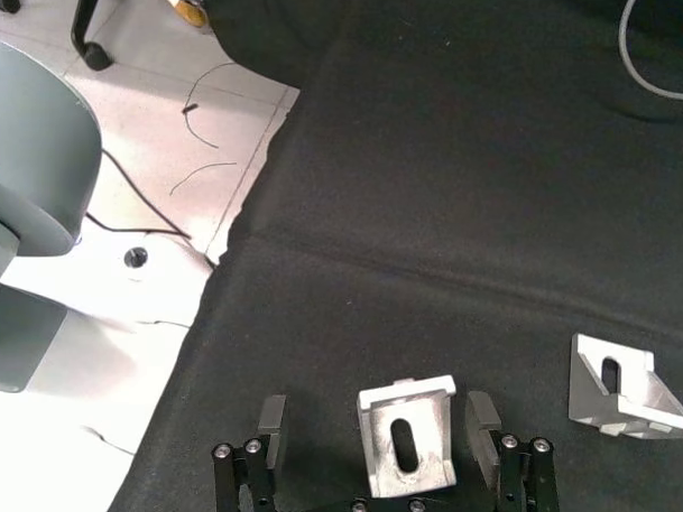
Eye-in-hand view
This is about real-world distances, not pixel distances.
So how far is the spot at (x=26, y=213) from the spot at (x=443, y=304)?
approx 231 millimetres
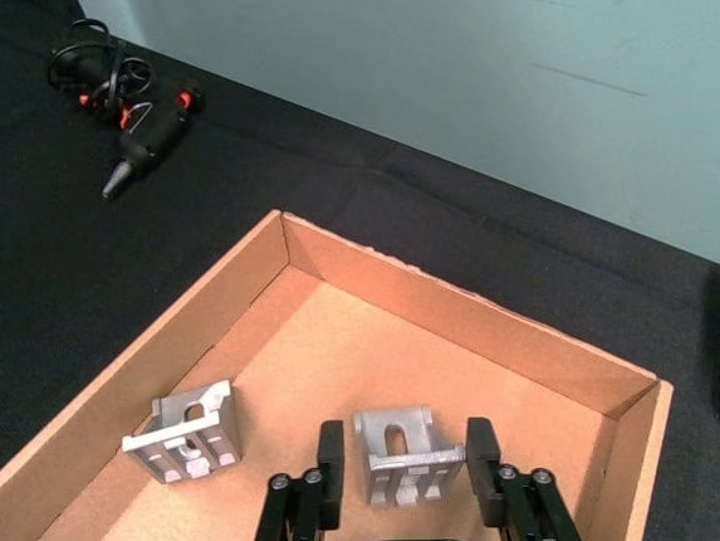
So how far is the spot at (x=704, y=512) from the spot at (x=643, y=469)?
approx 59 millimetres
